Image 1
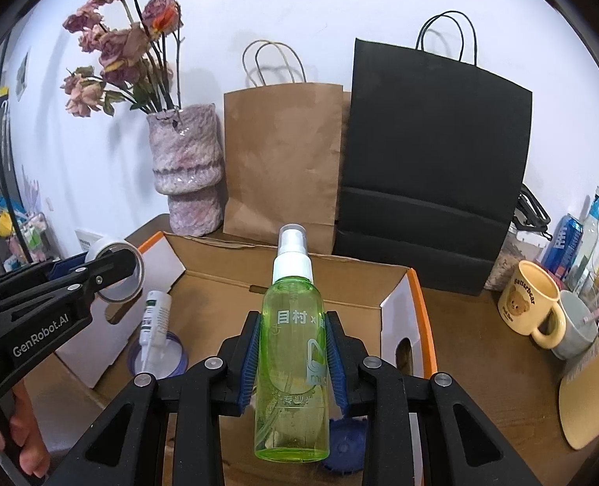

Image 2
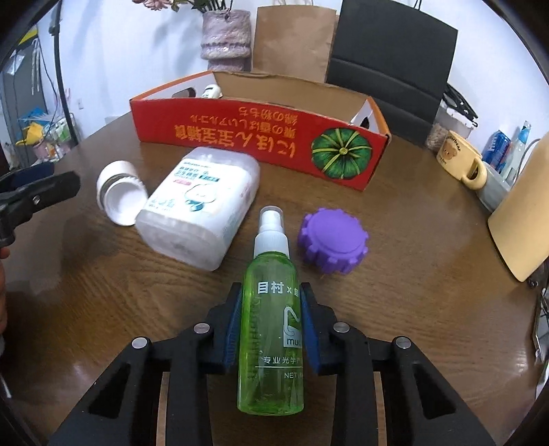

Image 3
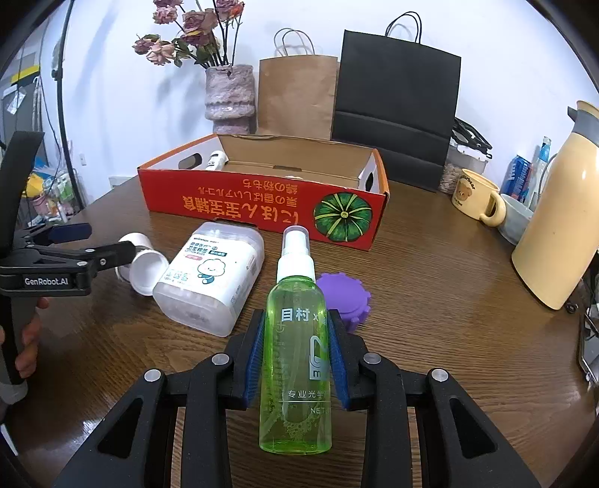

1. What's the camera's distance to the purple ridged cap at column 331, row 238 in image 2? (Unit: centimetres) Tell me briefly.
About 14.2 cm.
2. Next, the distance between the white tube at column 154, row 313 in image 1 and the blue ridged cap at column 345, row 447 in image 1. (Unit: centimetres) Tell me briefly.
Close to 21.1 cm.
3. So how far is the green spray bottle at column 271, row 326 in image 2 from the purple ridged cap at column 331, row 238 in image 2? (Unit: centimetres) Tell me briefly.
~7.6 cm
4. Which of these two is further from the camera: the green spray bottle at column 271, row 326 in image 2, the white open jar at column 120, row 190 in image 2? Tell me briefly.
The white open jar sits farther back.
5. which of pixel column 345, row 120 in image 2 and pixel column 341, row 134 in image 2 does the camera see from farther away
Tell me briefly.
I think pixel column 345, row 120 in image 2.
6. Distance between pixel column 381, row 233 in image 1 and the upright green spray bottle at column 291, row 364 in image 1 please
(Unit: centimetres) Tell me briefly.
My estimate is 25.7 cm.
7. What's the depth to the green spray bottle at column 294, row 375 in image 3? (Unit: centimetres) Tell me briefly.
About 8.4 cm.
